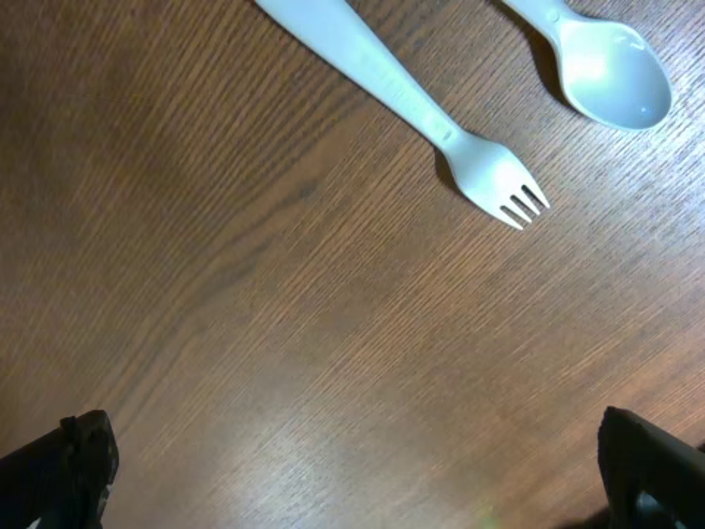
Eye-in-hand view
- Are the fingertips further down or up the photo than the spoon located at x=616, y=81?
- down
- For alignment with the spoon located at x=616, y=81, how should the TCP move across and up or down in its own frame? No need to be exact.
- right by 11 cm / up by 6 cm
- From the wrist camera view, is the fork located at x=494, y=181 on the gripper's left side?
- no
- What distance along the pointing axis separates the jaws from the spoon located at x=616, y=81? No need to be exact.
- 13 cm
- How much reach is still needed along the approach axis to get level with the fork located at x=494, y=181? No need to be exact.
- 13 cm
